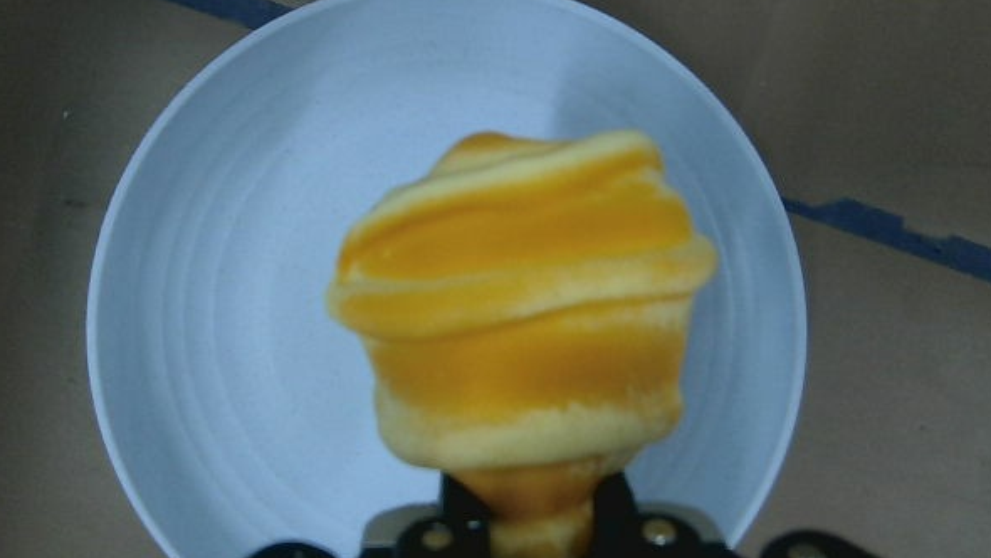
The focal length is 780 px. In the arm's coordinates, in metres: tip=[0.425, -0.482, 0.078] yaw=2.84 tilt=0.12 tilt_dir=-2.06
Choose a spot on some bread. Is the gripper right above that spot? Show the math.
Bread: pixel (523, 325)
Where the gripper would land: (524, 469)
Gap right in the image ≈ -0.003 m
Gap up in the image ≈ 0.037 m
Image right, in the arm's axes = (cos(yaw), sin(yaw)) = (cos(2.84), sin(2.84)) = (-0.955, 0.297)
Image up, in the arm's axes = (-sin(yaw), cos(yaw)) = (-0.297, -0.955)
Move = gap right × image right + gap up × image up = -0.003 × (-0.955, 0.297) + 0.037 × (-0.297, -0.955) = (-0.008, -0.036) m
Goal = tip + move = (0.425, -0.482) + (-0.008, -0.036) = (0.417, -0.518) m
Distance to move = √((-0.008)² + (-0.036)²) = 0.037 m
Lined up (within 0.02 m)? 0.037 ≥ 0.02, so no
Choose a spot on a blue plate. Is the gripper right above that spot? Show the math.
Blue plate: pixel (227, 289)
Where the gripper would land: (524, 469)
Gap right in the image ≈ -0.082 m
Gap up in the image ≈ 0.029 m
Image right, in the arm's axes = (cos(yaw), sin(yaw)) = (cos(2.84), sin(2.84)) = (-0.955, 0.297)
Image up, in the arm's axes = (-sin(yaw), cos(yaw)) = (-0.297, -0.955)
Move = gap right × image right + gap up × image up = -0.082 × (-0.955, 0.297) + 0.029 × (-0.297, -0.955) = (0.070, -0.052) m
Goal = tip + move = (0.425, -0.482) + (0.070, -0.052) = (0.495, -0.534) m
Distance to move = √(0.070² + (-0.052)²) = 0.087 m
Lined up (within 0.02 m)? 0.087 ≥ 0.02, so no
